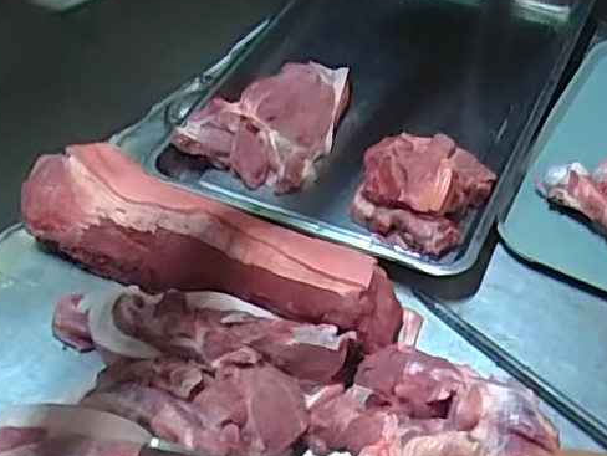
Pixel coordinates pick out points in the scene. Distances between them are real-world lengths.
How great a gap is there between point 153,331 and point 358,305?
186 millimetres

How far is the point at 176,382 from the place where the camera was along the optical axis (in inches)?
26.45

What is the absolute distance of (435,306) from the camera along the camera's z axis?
754 millimetres

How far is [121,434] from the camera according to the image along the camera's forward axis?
638mm

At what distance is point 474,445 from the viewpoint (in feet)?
1.983

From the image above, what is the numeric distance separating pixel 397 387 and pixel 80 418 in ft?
0.892

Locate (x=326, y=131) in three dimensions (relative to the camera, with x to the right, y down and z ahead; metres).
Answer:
(0.029, -0.115, 0.899)

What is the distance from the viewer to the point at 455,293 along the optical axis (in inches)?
30.43

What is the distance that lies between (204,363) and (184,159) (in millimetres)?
304

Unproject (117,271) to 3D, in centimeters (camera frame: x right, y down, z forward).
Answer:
(-18.8, 4.5, 78.9)

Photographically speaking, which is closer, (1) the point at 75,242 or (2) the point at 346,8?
(1) the point at 75,242

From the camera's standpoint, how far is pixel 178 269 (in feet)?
2.484

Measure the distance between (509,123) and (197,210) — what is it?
1.378 ft

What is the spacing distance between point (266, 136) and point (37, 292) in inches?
11.65

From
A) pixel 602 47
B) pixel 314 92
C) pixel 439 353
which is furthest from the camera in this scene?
pixel 602 47

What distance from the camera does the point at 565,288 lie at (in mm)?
757

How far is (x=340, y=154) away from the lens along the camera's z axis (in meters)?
0.916

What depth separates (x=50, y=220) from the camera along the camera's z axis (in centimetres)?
79.4

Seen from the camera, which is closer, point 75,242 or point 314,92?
point 75,242

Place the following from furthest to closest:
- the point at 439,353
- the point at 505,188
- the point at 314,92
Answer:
the point at 314,92 > the point at 505,188 > the point at 439,353

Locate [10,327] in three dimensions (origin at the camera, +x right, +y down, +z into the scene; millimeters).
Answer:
(-288, 100, 775)

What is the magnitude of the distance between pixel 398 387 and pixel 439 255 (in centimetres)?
17.9

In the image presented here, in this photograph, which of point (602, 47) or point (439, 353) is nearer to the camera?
point (439, 353)
